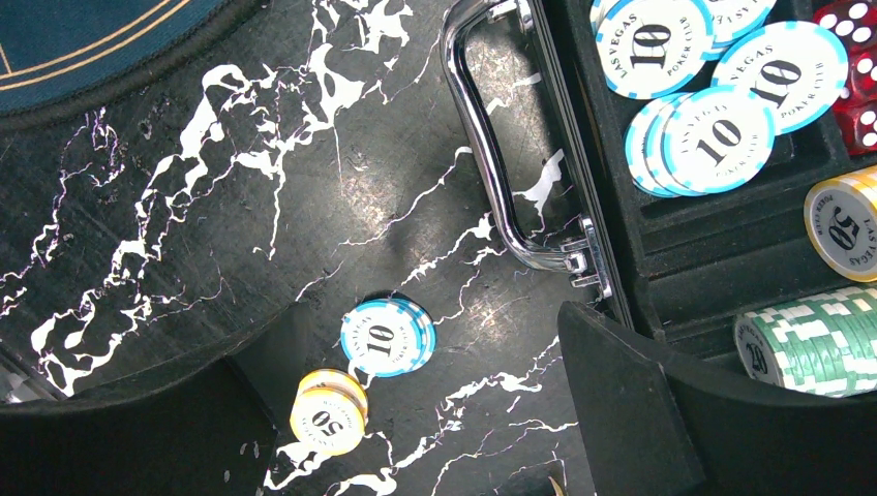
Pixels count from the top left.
the yellow chip near (327, 423) lateral side: left
depth to the yellow chip near (327, 423) (cm): 23.5
